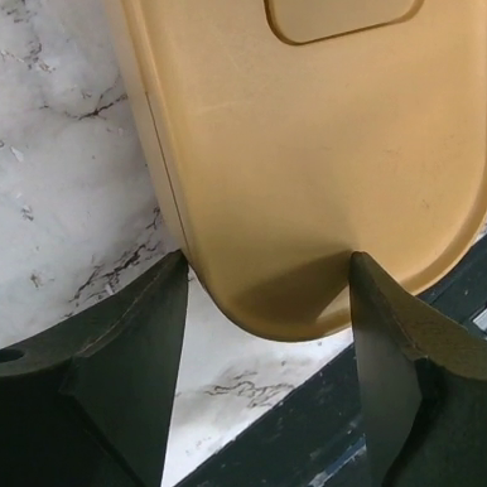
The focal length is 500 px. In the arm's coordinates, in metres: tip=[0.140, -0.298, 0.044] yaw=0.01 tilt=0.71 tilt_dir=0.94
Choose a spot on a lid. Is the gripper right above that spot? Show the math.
Lid: pixel (318, 35)
Where the gripper would land: (268, 263)
Gap right in the picture: about 0.010 m
Gap up in the picture: about 0.065 m
Picture right, in the arm's axes = (cos(yaw), sin(yaw)) = (cos(0.01), sin(0.01)) = (1.000, 0.010)
Picture up, in the arm's axes = (-sin(yaw), cos(yaw)) = (-0.010, 1.000)
Move = gap right * picture right + gap up * picture up = 0.010 * (1.000, 0.010) + 0.065 * (-0.010, 1.000) = (0.009, 0.065) m
Goal = tip + move = (0.140, -0.298) + (0.009, 0.065) = (0.149, -0.233) m
Distance to move = sqrt(0.009^2 + 0.065^2) = 0.066 m
Lined up (within 0.02 m)? 0.066 >= 0.02, so no
